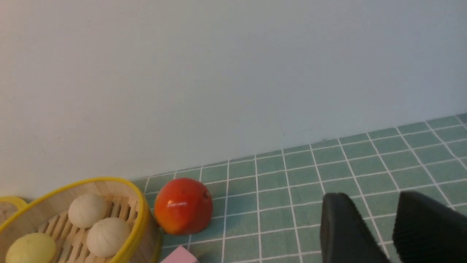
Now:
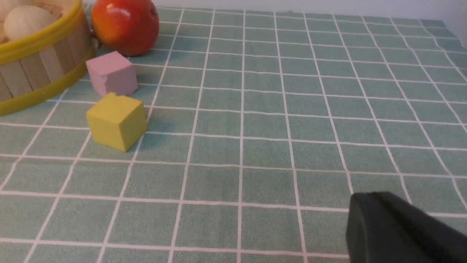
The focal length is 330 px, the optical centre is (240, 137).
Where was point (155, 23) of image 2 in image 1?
[209, 204]
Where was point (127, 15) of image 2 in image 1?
[185, 205]
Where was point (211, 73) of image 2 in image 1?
[267, 238]
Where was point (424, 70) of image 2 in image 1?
out of view
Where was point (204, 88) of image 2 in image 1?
[264, 259]
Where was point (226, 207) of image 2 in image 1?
out of view
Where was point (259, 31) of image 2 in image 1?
[300, 172]
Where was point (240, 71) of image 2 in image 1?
[292, 228]
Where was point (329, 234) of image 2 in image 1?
out of view
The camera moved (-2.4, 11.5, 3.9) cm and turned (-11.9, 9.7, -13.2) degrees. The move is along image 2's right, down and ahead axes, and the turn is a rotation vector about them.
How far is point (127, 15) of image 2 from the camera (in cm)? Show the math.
Match in image 1: (185, 205)
Lens distortion: small
Without the rotation = (185, 205) rotated by (11.9, -9.7, 13.2) degrees = (120, 116)
Parallax in y = 116 − 15 = 101 px
Pixels from centre = 116 − 137 = -21 px
Depth = (focal length × move down − pixels from centre × move ahead) / parallax = (330 × 11.5 − (-21) × 3.9) / 101 = (3795 − (-81.9)) / 101 = 3876.9 / 101 = 38.4 cm
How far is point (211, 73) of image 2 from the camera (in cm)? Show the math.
Match in image 1: (267, 238)
Lens distortion: small
Without the rotation = (267, 238) rotated by (11.9, -9.7, 13.2) degrees = (196, 164)
Parallax in y = 164 − 73 = 91 px
Pixels from centre = 164 − 137 = 27 px
Depth = (focal length × move down − pixels from centre × move ahead) / parallax = (330 × 11.5 − 27 × 3.9) / 91 = (3795 − 105.3) / 91 = 3689.7 / 91 = 40.5 cm
